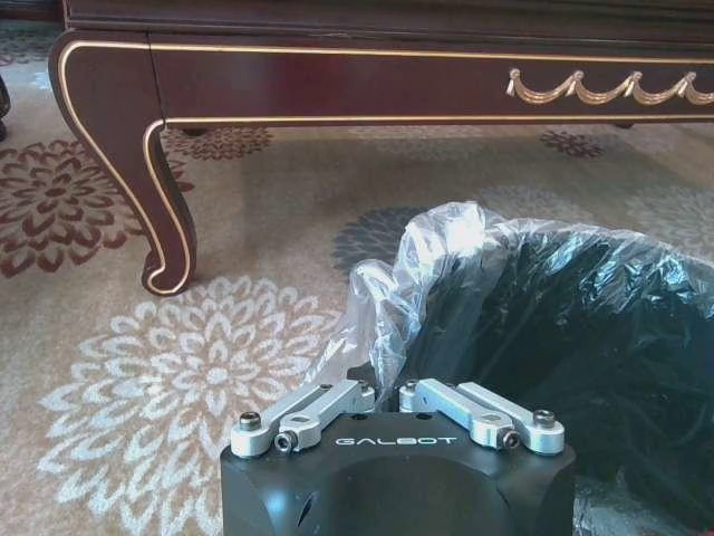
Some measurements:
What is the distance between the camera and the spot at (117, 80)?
It's 545 mm away.
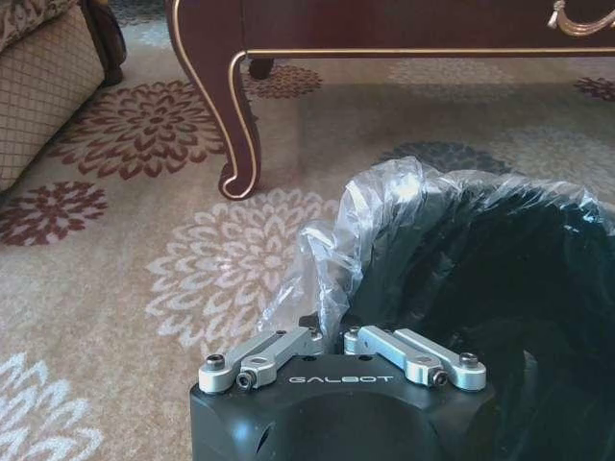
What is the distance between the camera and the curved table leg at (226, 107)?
It's 701 mm away.
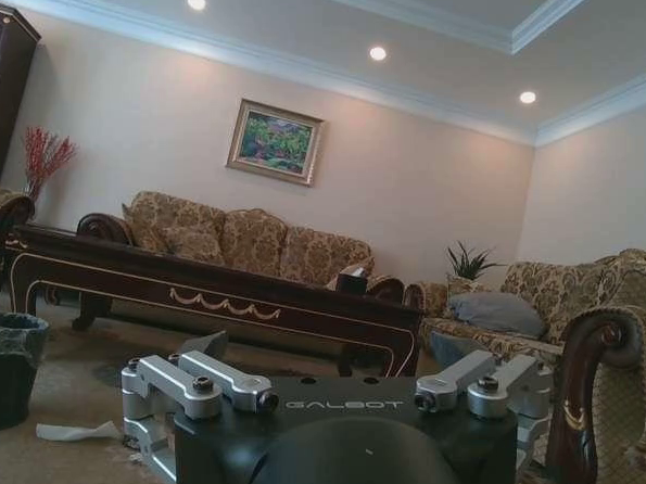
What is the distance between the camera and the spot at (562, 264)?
It's 3689 mm away.
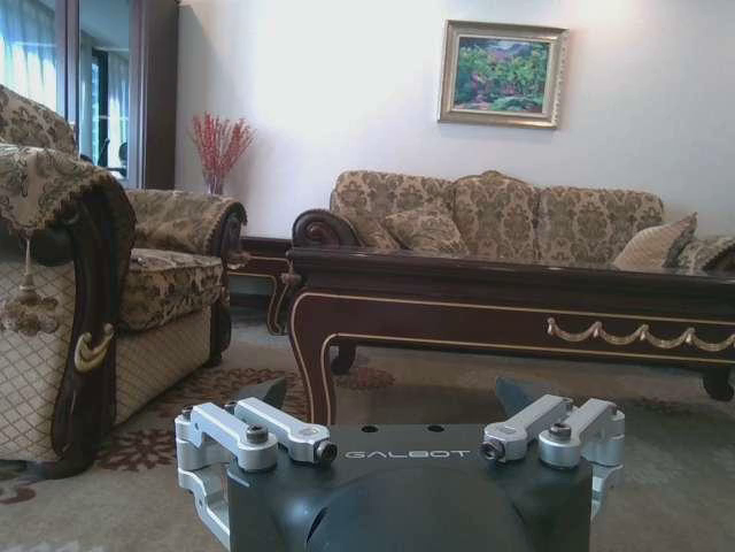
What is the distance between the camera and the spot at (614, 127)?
It's 3034 mm away.
